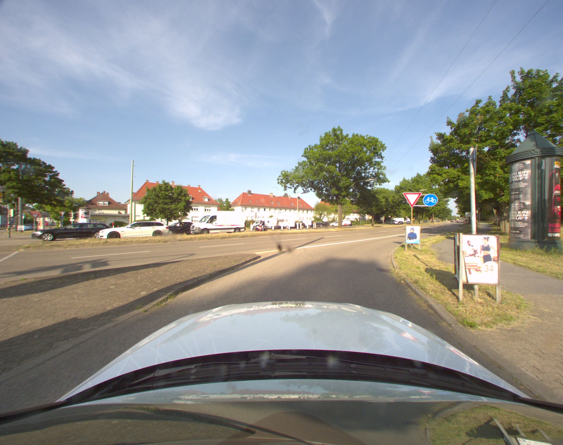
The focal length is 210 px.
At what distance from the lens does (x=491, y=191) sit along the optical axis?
15.1 m

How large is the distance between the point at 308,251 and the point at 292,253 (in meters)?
1.23

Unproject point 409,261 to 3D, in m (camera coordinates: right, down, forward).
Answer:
(4.68, 1.48, 7.93)

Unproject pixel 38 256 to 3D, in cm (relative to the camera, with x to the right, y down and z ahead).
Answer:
(-1064, 150, 909)

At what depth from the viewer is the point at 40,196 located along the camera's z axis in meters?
35.6

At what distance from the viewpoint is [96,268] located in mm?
7024

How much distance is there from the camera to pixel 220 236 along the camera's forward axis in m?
17.1

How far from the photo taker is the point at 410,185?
58.9m

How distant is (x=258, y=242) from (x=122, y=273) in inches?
377

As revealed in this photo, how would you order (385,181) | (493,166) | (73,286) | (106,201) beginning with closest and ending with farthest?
(73,286), (493,166), (385,181), (106,201)

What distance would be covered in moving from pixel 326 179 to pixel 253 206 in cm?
4328

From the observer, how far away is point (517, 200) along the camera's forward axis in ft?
31.1

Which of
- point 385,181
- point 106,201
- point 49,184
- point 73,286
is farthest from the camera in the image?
point 106,201

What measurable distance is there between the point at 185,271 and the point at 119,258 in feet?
15.6

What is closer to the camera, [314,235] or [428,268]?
[428,268]

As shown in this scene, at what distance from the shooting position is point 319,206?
69.4 meters

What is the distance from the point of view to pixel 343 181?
91.9 ft

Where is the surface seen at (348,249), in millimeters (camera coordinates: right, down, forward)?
(3599, 1577, 11938)

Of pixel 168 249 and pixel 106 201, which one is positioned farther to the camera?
pixel 106 201

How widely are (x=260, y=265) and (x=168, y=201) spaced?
124 ft

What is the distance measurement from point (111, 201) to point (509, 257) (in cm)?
8713

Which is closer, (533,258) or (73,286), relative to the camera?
(73,286)

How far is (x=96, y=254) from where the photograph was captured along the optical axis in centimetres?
955
